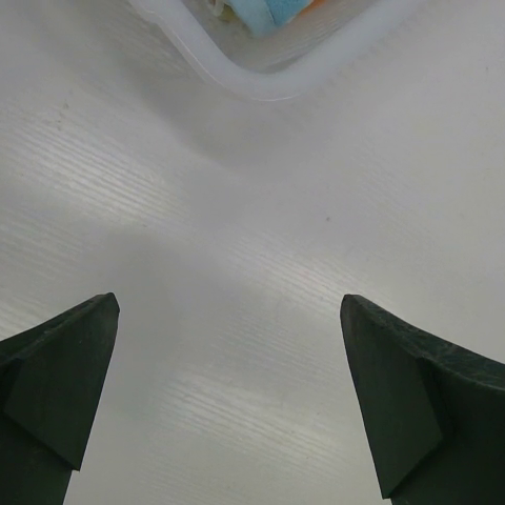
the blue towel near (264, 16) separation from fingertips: 167 millimetres
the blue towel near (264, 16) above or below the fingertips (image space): above
